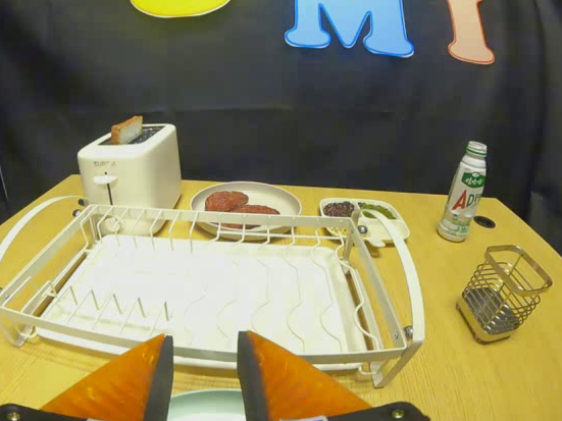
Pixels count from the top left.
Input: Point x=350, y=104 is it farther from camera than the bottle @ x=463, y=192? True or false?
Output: true
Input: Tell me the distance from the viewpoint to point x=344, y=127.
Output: 86.0 cm
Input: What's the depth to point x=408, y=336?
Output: 25.8 cm
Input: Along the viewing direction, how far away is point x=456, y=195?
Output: 56.5 cm
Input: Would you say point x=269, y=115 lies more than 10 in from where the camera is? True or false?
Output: true
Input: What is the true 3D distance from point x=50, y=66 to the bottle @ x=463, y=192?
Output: 103.6 cm
